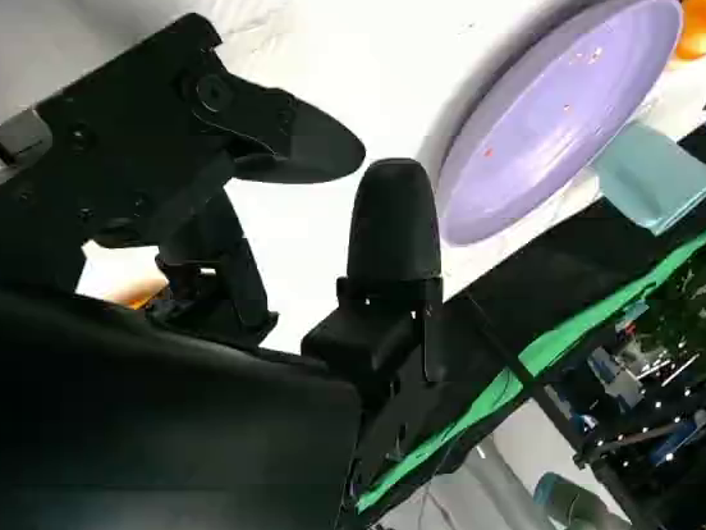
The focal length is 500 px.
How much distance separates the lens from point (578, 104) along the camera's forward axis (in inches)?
13.92

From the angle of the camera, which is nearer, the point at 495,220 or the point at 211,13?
the point at 211,13

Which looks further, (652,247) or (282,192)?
(652,247)

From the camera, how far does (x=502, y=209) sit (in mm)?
401

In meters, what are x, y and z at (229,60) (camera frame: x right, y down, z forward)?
(-0.040, -0.066, 0.163)

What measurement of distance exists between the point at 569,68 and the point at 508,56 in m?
0.072

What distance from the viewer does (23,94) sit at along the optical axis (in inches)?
5.33

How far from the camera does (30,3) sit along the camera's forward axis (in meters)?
0.121

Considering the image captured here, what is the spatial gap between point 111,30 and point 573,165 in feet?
1.188

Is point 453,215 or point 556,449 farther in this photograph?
point 556,449

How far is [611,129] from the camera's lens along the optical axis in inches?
15.00

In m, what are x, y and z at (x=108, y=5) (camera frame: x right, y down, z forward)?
(-0.063, -0.067, 0.130)

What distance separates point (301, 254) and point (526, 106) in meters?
0.173

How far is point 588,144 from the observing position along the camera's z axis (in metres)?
0.392

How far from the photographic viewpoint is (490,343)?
0.886 metres

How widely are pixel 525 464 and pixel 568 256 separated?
951mm

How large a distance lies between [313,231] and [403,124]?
0.252 ft

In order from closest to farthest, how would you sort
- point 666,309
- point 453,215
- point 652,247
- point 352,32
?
point 352,32, point 453,215, point 652,247, point 666,309

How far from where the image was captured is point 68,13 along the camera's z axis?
0.127 metres

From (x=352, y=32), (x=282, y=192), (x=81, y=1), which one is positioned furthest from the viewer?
(x=282, y=192)

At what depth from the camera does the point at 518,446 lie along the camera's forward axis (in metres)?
1.631

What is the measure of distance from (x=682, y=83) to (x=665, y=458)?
6.150m

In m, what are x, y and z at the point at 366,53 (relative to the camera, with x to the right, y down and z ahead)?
(0.005, -0.084, 0.197)
